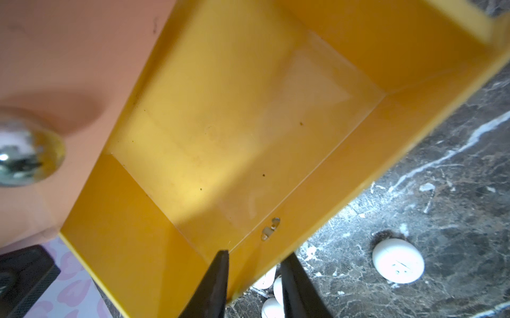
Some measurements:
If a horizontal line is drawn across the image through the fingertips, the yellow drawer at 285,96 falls above it.
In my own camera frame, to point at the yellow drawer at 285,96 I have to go up.
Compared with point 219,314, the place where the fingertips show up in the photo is higher.
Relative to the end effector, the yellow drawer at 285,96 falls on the right.
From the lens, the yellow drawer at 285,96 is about 0.140 m away.
